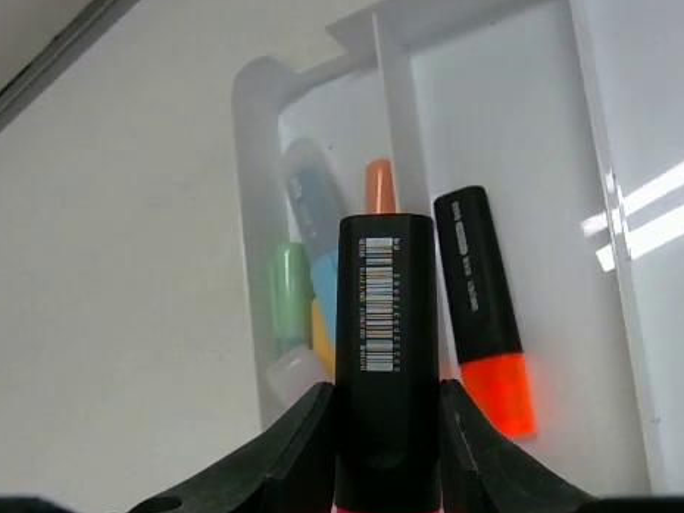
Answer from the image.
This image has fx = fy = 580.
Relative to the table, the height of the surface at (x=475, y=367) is 0.021 m.
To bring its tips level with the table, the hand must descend 0.109 m.
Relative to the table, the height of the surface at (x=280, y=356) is 0.027 m.
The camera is 0.241 m above the table.
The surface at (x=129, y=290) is 0.000 m above the table.
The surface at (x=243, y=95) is 0.035 m above the table.
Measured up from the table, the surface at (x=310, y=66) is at 0.019 m.
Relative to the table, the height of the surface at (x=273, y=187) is 0.020 m.
